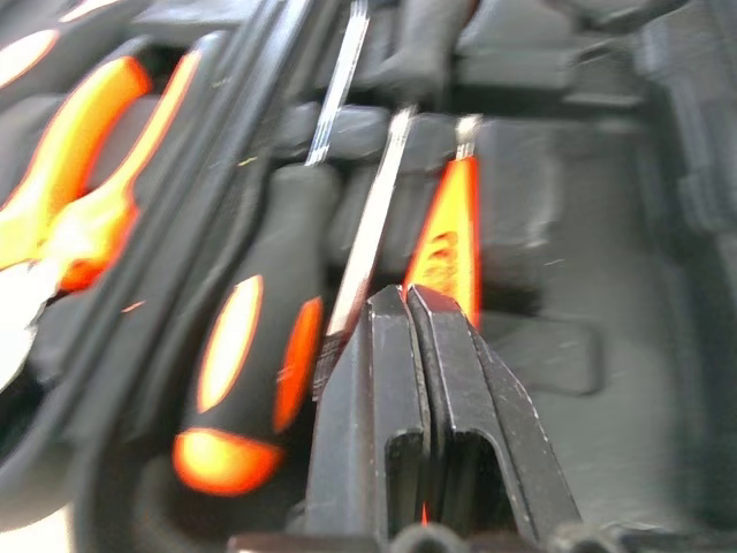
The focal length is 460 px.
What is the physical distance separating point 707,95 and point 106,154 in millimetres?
175

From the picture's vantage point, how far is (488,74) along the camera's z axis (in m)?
0.144

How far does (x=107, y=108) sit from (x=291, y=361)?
0.368ft

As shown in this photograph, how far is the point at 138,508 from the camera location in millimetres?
96

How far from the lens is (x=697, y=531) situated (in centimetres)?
9.3

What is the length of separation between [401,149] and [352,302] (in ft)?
0.160

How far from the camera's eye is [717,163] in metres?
0.110

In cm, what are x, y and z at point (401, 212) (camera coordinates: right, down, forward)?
(0.9, -1.8, 12.2)

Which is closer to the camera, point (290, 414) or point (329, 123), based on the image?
point (290, 414)

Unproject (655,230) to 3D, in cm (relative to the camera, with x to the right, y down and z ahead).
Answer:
(8.0, -1.4, 12.6)

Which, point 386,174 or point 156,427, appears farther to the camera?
point 386,174

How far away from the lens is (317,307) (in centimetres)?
11.0

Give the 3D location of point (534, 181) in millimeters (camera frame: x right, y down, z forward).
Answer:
(43, -26, 118)

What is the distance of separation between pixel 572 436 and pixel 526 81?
10.5cm

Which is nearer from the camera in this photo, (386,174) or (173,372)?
(173,372)

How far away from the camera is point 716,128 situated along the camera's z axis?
0.115 m

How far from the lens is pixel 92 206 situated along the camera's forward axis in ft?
0.404

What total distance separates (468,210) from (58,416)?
0.344ft

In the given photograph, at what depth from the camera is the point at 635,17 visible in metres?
0.146

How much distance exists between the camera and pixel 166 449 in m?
0.102

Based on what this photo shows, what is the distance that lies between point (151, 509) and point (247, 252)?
0.062 meters
